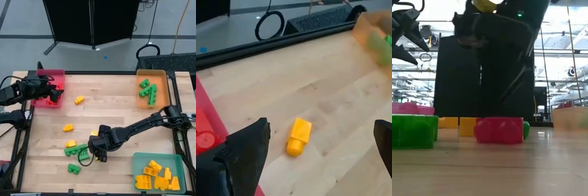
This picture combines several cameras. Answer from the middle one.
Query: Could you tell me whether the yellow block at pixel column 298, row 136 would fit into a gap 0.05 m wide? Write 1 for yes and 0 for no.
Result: 1
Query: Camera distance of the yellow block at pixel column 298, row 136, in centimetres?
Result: 29.4 cm
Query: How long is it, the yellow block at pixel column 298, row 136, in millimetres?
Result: 65 mm
